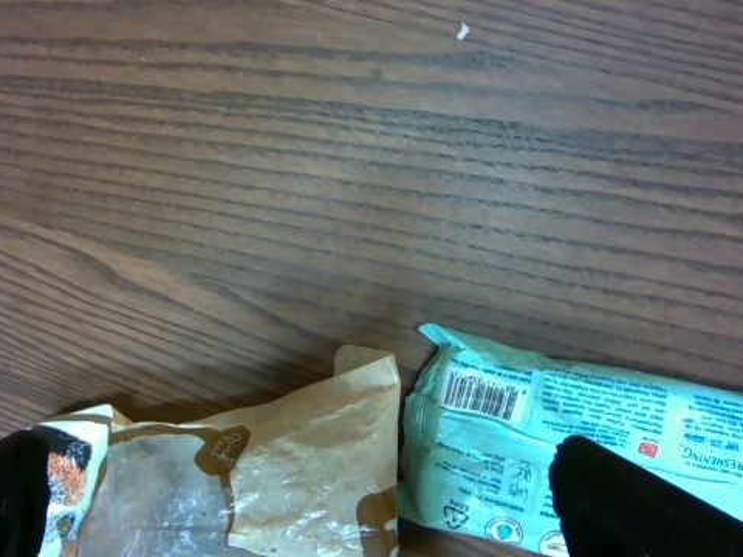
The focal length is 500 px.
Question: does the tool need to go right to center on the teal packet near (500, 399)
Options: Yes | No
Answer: Yes

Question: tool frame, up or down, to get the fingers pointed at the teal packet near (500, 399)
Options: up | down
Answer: down

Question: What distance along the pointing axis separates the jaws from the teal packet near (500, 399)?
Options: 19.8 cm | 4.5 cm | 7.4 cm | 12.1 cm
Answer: 7.4 cm

